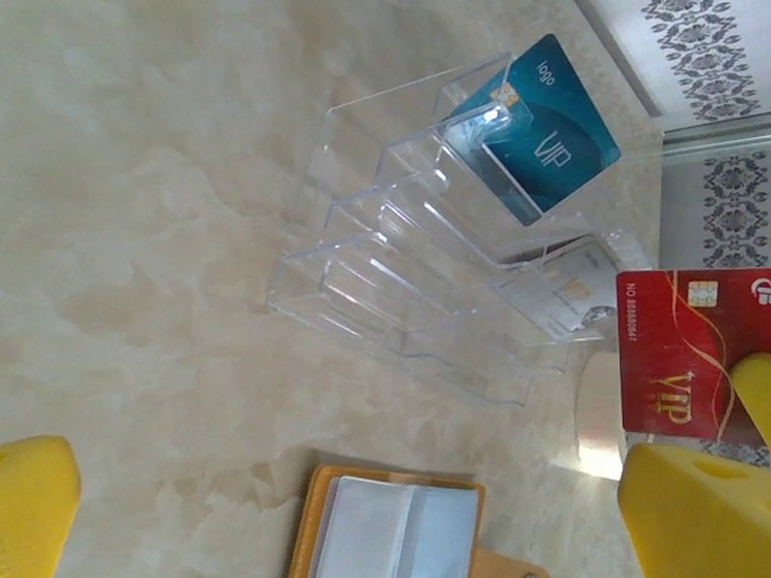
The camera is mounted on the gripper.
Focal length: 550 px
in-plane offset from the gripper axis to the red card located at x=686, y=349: 0.125m to the right / 0.042m down.
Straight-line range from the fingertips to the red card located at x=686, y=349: 0.164m.
